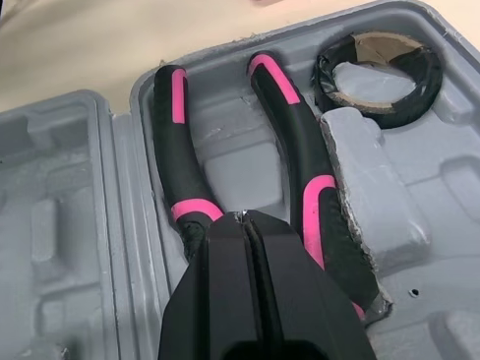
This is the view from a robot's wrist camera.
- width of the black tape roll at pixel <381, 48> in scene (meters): 0.045
